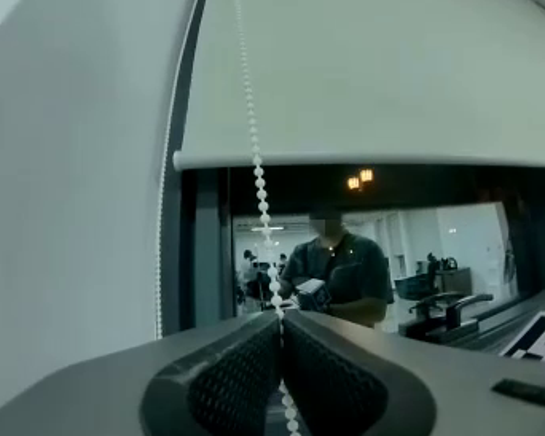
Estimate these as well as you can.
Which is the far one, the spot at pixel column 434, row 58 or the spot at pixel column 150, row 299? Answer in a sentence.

Depth comparison of the spot at pixel column 434, row 58 and the spot at pixel column 150, row 299: the farther is the spot at pixel column 434, row 58.

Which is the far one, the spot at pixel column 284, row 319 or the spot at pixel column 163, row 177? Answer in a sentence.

Depth comparison of the spot at pixel column 284, row 319 and the spot at pixel column 163, row 177: the farther is the spot at pixel column 163, row 177.

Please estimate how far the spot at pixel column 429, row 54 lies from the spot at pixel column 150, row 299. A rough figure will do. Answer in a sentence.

The spot at pixel column 429, row 54 and the spot at pixel column 150, row 299 are 55 cm apart.

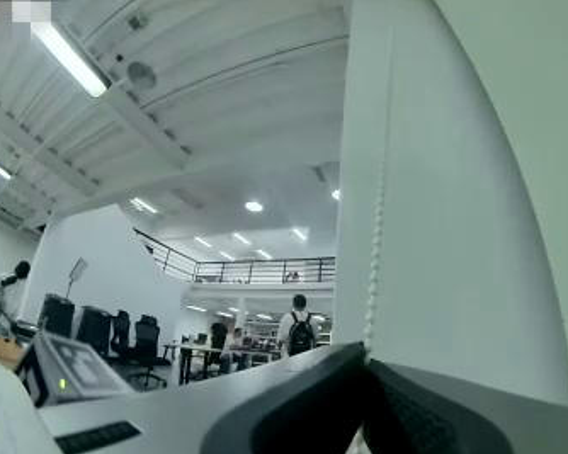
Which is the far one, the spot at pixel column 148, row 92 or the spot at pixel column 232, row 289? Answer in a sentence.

Depth comparison of the spot at pixel column 148, row 92 and the spot at pixel column 232, row 289: the farther is the spot at pixel column 232, row 289.

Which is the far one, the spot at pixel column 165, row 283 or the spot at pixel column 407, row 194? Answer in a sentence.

Depth comparison of the spot at pixel column 165, row 283 and the spot at pixel column 407, row 194: the farther is the spot at pixel column 165, row 283.

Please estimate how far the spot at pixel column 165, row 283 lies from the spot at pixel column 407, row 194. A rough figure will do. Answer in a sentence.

The spot at pixel column 165, row 283 and the spot at pixel column 407, row 194 are 486 cm apart.

